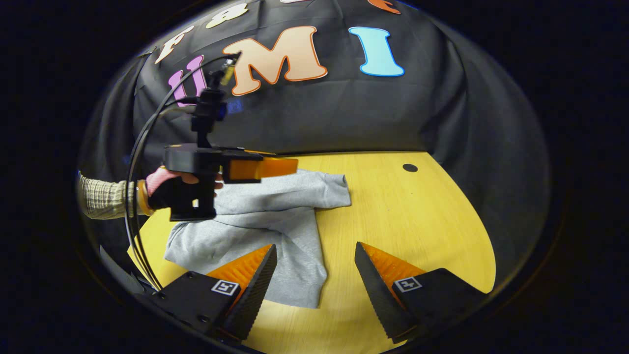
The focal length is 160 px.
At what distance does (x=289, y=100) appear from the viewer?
1.649ft

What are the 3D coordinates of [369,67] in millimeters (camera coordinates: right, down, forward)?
(197, -470, 404)

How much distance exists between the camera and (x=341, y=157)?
0.591 m

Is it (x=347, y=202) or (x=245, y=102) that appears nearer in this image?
(x=347, y=202)

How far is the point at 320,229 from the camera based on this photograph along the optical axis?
31.1 cm

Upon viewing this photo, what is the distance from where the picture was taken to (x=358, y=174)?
0.472 meters

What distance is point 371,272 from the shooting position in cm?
9.4

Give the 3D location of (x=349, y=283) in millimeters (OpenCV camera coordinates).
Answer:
(56, 188, 203)

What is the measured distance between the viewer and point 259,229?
32.1 cm

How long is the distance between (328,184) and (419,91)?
55.5 cm

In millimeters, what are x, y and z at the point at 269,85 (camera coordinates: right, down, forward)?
(-169, -401, 462)

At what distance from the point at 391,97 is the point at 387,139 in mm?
197

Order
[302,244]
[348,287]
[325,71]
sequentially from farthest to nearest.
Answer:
[325,71], [302,244], [348,287]

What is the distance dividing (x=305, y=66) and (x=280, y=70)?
0.089 m

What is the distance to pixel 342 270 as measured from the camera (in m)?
0.227

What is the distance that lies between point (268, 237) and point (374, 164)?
41.4 cm

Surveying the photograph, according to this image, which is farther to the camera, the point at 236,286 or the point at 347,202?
the point at 347,202

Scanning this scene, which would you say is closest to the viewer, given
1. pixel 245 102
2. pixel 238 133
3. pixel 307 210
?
pixel 307 210

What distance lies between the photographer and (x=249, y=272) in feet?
0.291

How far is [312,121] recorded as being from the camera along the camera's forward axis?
0.549 meters

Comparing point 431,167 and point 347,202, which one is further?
point 431,167

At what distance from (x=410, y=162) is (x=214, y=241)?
26.70 inches

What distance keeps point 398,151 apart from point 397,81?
1.098 feet
